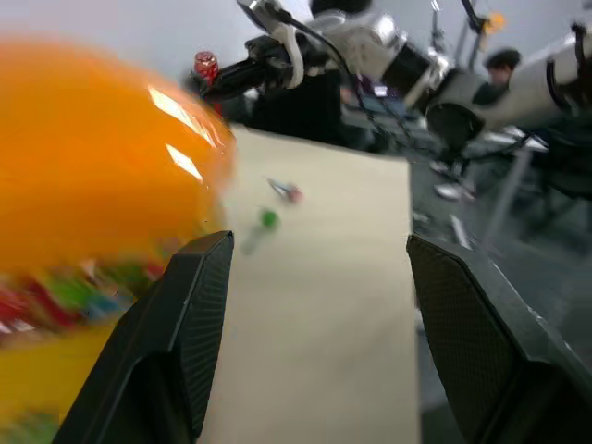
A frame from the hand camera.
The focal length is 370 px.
From where this photo was taken, how far away is the point at (160, 287) (inches)?
Answer: 2.7 inches.
Depth of the point at (504, 296) from the viewer (inches)?
Answer: 2.6 inches.
In this picture, how far from the camera is the point at (275, 41) (inches)?
Answer: 15.0 inches.
Quick one: depth of the point at (401, 70) (inches)?
Answer: 15.3 inches.
